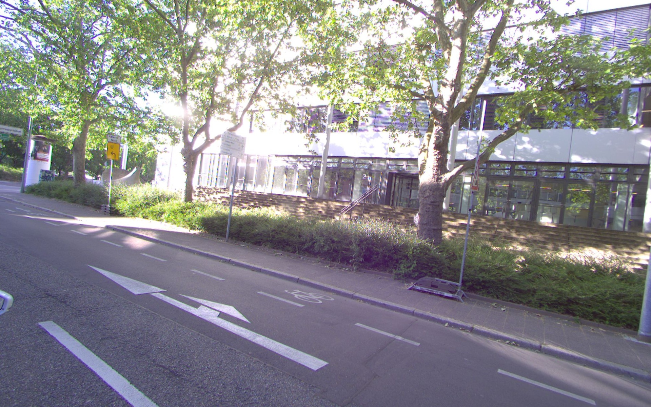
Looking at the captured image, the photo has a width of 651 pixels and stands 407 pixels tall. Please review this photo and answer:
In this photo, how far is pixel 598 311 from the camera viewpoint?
634cm

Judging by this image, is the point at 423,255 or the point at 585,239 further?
the point at 585,239

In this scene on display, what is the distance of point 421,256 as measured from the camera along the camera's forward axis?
8.10 meters

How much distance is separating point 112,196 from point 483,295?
1608cm

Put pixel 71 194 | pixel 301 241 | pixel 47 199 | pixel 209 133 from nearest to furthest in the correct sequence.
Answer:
pixel 301 241, pixel 209 133, pixel 71 194, pixel 47 199

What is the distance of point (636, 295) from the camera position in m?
6.46

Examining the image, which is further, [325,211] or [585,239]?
[325,211]

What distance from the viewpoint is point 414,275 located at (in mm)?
8094

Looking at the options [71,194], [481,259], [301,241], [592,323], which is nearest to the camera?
[592,323]

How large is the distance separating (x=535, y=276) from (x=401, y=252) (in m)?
2.98

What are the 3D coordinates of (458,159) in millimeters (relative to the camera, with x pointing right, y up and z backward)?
(7884, 3059, -20012)

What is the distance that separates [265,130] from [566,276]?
42.8 ft

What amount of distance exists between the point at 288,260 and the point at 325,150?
12.1m

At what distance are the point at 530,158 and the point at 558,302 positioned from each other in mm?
13861

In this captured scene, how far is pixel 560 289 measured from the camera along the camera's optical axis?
265 inches

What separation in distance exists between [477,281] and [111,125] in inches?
925

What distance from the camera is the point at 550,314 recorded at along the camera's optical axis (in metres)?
6.61

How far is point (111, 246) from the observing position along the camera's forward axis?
8.60 meters

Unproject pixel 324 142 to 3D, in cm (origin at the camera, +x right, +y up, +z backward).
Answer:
(-15, 413, -2043)

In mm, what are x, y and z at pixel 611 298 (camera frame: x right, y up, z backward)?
(5480, -1599, -6442)

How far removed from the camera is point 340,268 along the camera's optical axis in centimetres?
902

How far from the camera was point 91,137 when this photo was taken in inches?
881
